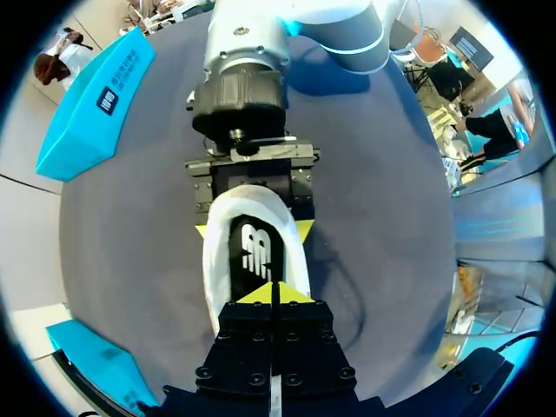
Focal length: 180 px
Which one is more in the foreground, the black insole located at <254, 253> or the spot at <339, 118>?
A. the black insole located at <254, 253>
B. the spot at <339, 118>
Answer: A
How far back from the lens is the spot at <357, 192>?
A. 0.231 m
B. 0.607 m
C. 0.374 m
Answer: A
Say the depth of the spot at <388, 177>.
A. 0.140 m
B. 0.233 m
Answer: B
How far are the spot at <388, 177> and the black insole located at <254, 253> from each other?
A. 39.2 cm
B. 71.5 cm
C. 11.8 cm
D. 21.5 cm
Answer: D
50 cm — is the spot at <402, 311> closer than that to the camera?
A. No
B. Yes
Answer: B
